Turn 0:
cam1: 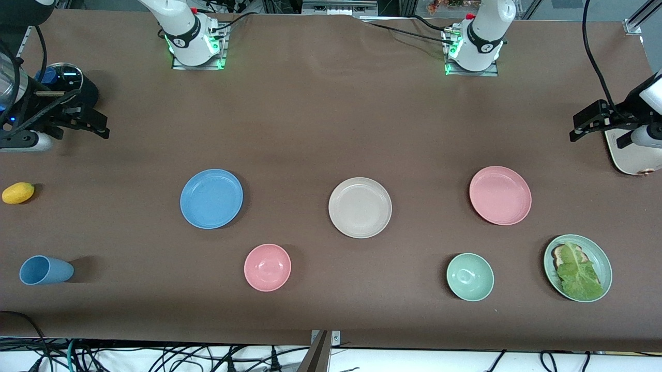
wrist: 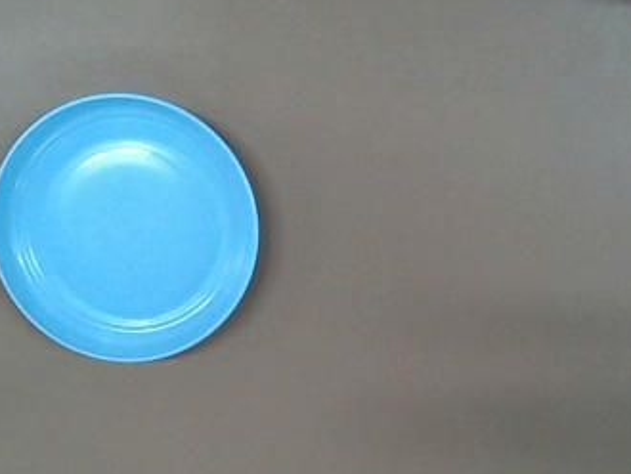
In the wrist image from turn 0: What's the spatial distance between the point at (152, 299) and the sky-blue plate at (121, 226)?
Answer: Approx. 0.060 m
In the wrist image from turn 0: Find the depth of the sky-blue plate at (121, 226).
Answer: Approx. 0.557 m
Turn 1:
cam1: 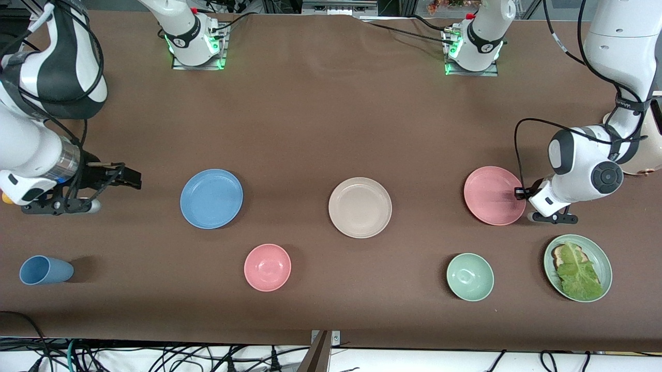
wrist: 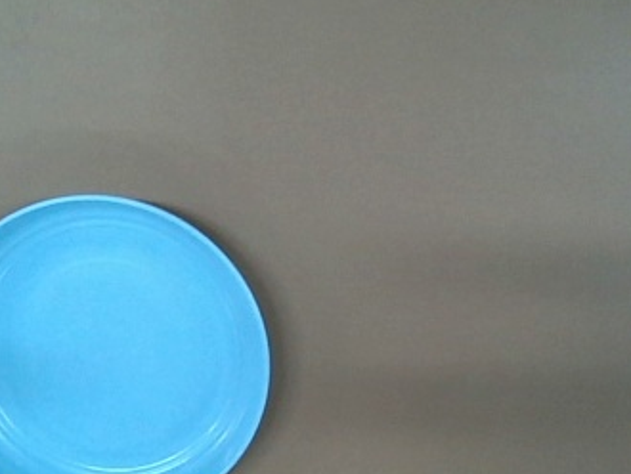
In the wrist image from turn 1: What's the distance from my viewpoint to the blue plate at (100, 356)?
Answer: Approx. 0.442 m
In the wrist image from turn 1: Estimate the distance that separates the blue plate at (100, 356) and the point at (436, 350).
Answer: Approx. 0.204 m
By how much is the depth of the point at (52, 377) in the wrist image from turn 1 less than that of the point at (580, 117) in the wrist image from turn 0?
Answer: 0.115 m
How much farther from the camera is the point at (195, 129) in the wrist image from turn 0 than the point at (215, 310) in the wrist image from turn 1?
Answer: 0.100 m
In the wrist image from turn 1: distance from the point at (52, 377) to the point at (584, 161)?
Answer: Approx. 0.341 m
